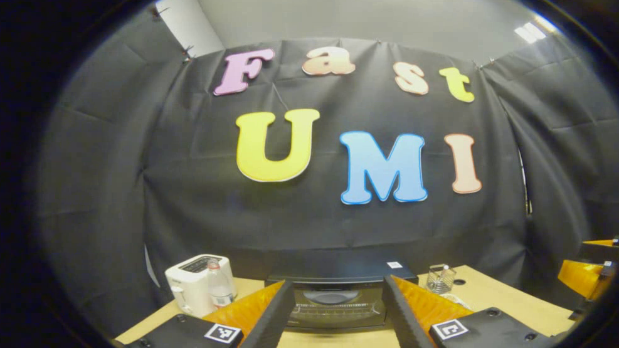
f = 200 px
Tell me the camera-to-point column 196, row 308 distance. 0.367 metres.
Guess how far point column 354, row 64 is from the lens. 0.855 metres.
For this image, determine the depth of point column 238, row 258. 0.724 metres.
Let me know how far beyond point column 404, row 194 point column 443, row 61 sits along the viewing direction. 0.140 metres.
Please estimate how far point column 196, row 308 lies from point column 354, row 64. 1.261 metres.
